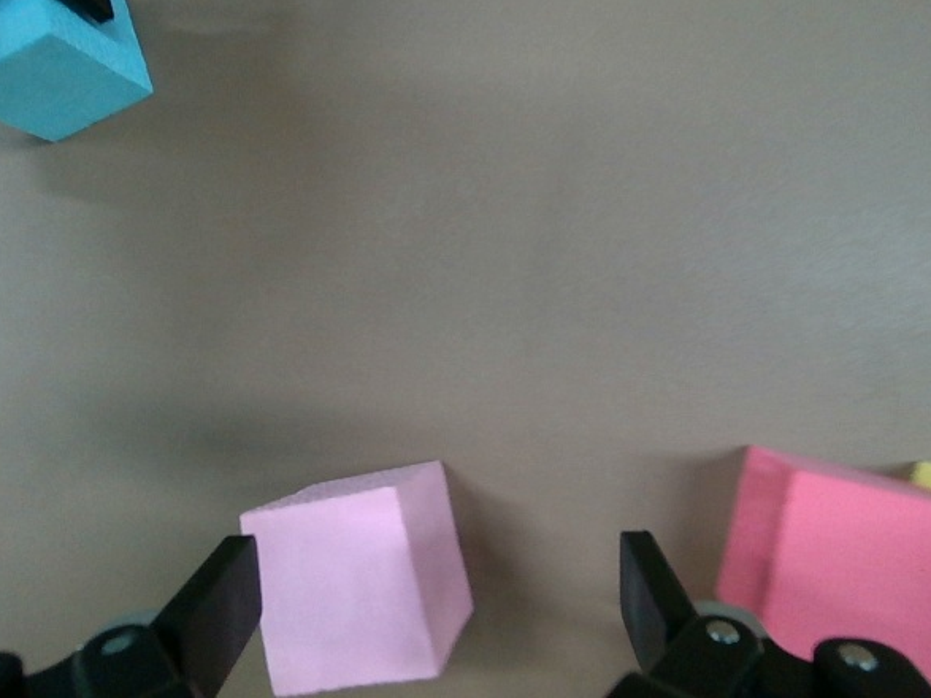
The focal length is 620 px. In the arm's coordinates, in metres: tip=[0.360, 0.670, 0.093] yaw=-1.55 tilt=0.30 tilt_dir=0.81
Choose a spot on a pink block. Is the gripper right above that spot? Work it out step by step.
Pink block: pixel (367, 590)
Spot straight below the gripper: (501, 482)
Gap right in the picture ≈ -0.035 m
Gap up in the picture ≈ -0.026 m
Picture right, in the arm's axes = (cos(yaw), sin(yaw)) = (cos(-1.55), sin(-1.55)) = (0.021, -1.000)
Picture up, in the arm's axes = (-sin(yaw), cos(yaw)) = (1.000, 0.021)
Move = gap right × picture right + gap up × picture up = -0.035 × (0.021, -1.000) + (-0.026) × (1.000, 0.021) = (-0.027, 0.034) m
New position = tip + move = (0.360, 0.670) + (-0.027, 0.034) = (0.333, 0.704) m
Distance to move = √((-0.027)² + 0.034²) = 0.043 m
Lined up (within 0.02 m)? 0.043 ≥ 0.02, so no
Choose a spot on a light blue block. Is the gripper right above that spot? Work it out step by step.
Light blue block: pixel (53, 72)
Spot straight below the gripper: (501, 482)
Gap right in the picture ≈ -0.186 m
Gap up in the picture ≈ 0.179 m
Picture right, in the arm's axes = (cos(yaw), sin(yaw)) = (cos(-1.55), sin(-1.55)) = (0.021, -1.000)
Picture up, in the arm's axes = (-sin(yaw), cos(yaw)) = (1.000, 0.021)
Move = gap right × picture right + gap up × picture up = -0.186 × (0.021, -1.000) + 0.179 × (1.000, 0.021) = (0.175, 0.190) m
New position = tip + move = (0.360, 0.670) + (0.175, 0.190) = (0.535, 0.860) m
Distance to move = √(0.175² + 0.190²) = 0.258 m
Lined up (within 0.02 m)? 0.258 ≥ 0.02, so no
